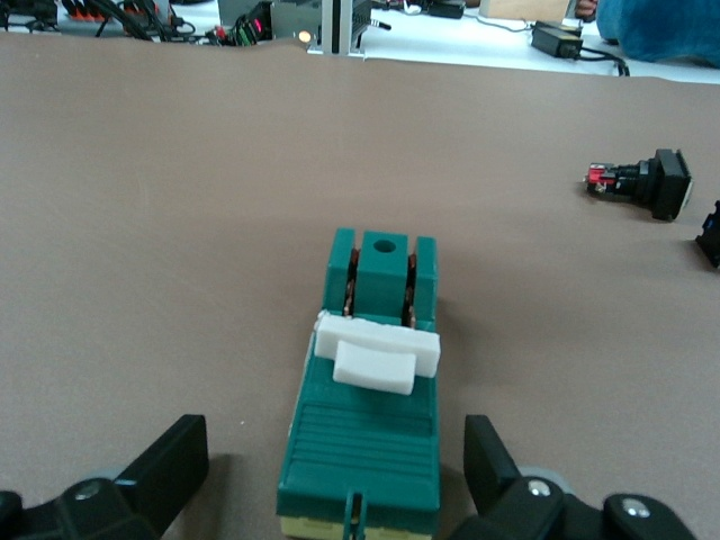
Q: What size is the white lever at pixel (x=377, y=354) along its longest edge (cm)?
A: 3.8 cm
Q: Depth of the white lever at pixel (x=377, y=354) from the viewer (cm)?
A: 13.0 cm
